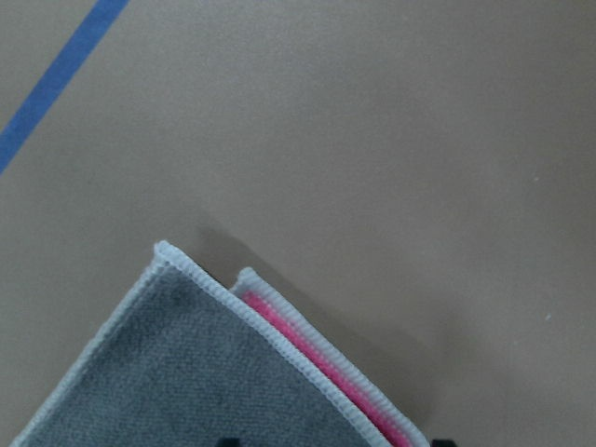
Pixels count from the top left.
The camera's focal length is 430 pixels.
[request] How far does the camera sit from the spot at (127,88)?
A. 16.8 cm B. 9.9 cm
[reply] A.
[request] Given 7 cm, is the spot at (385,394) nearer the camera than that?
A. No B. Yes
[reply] A.
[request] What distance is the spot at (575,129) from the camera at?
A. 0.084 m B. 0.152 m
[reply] B.
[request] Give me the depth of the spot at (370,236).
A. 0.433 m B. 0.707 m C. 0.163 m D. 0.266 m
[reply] C.
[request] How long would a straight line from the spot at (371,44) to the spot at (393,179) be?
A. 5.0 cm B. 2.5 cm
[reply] A.
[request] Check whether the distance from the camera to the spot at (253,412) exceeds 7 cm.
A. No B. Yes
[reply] B.
